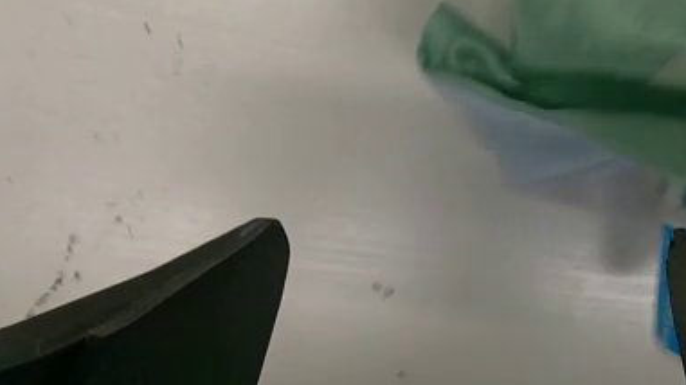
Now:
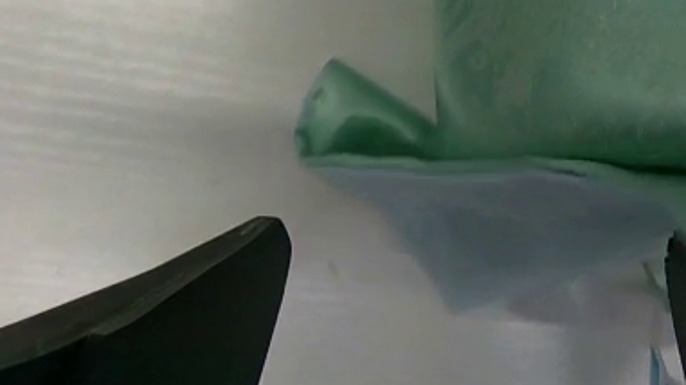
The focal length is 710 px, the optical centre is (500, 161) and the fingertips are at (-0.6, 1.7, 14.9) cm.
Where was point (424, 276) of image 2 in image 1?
[495, 162]
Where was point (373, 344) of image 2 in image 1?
[453, 209]
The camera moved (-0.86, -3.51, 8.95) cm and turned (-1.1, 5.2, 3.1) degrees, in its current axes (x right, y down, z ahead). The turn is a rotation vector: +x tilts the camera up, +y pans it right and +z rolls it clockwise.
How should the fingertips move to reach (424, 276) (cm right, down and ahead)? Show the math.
Same point in image 1: (495, 162)
Lens distortion: small
Without the rotation = (495, 162) rotated by (1.1, -5.2, -3.1) degrees = (430, 150)
Disparity in y = 150 - 276 = -126 px
Pixels from centre = 150 - 161 = -11 px
Depth = (focal length × move down - pixels from centre × move ahead) / disparity = (710 × (-3.51) - (-11) × 8.95) / (-126) = (-2492.1 - (-98.45)) / (-126) = -2393.65 / (-126) = 19.0 cm
Right of the camera = (x - centre x) × depth / focal length = (424 - 500) × 19.0 / 710 = -2.0 cm
Down from the camera = (y - centre y) × depth / focal length = (276 - 161) × 19.0 / 710 = 3.1 cm
Offset = (right, down, depth) - fingertips = (-2.0, 3.1, 19.0) - (-0.6, 1.7, 14.9) = (-1.4, 1.4, 4.1) cm
Would the fingertips close on that exact spot? no
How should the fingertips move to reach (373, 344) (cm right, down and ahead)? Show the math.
Same point in image 1: (453, 209)
Lens distortion: small
Without the rotation = (453, 209) rotated by (1.1, -5.2, -3.1) degrees = (390, 200)
Disparity in y = 200 - 344 = -144 px
Pixels from centre = 200 - 161 = 39 px
Depth = (focal length × move down - pixels from centre × move ahead) / disparity = (710 × (-3.51) - 39 × 8.95) / (-144) = (-2492.1 - 349.05) / (-144) = -2841.15 / (-144) = 19.7 cm
Right of the camera = (x - centre x) × depth / focal length = (373 - 500) × 19.7 / 710 = -3.5 cm
Down from the camera = (y - centre y) × depth / focal length = (344 - 161) × 19.7 / 710 = 5.1 cm
Offset = (right, down, depth) - fingertips = (-3.5, 5.1, 19.7) - (-0.6, 1.7, 14.9) = (-2.9, 3.4, 4.8) cm
Would the fingertips close on that exact spot? no
